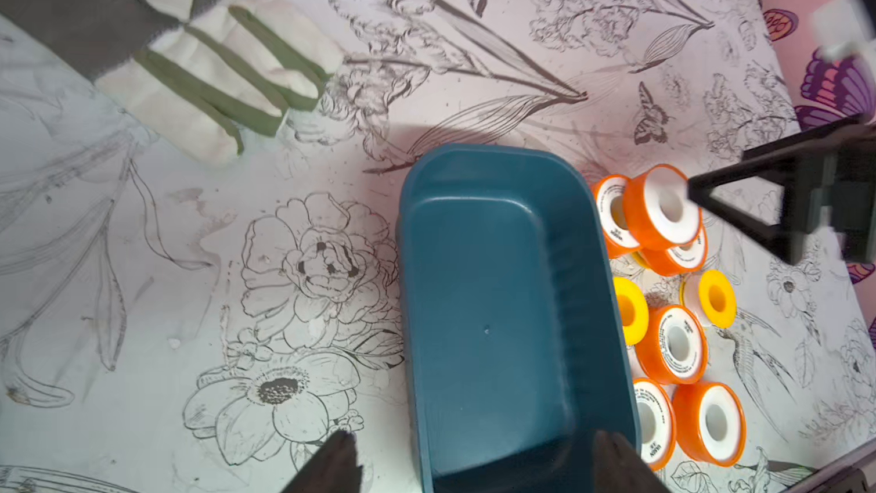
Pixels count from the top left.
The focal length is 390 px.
Is it false that the orange sealing tape spool seen at <708, 410> sits left of the photo's centre?
yes

Should the camera pan right to bring the orange sealing tape spool seen at <708, 410> to the centre of the shot?
yes

